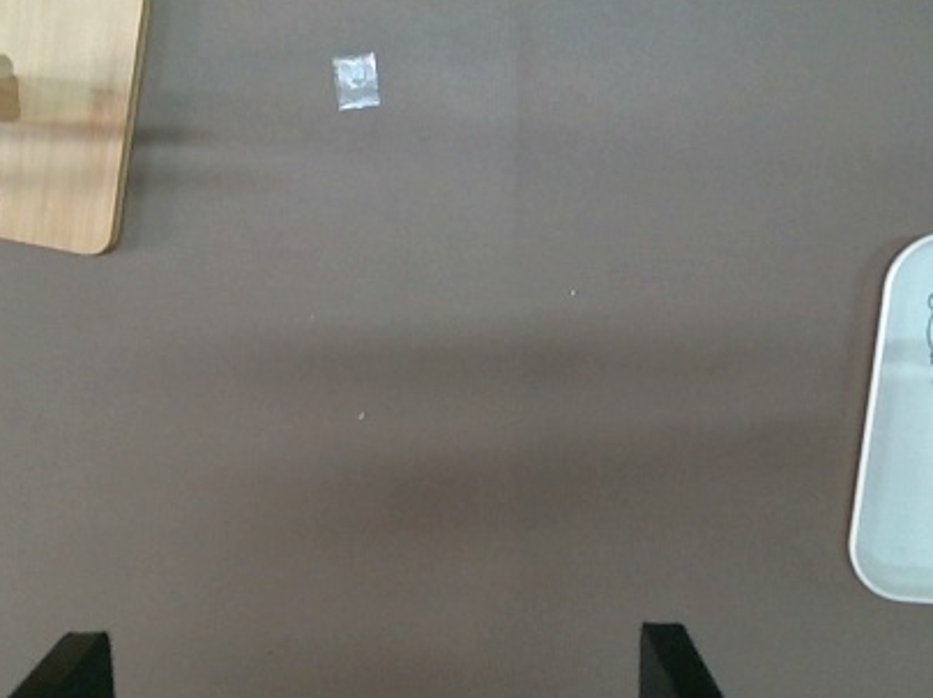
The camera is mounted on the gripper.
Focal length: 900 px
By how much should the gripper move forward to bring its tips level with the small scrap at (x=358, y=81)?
approximately 14.4 in
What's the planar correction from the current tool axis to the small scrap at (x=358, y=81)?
1.4 in to the left and 6.4 in up
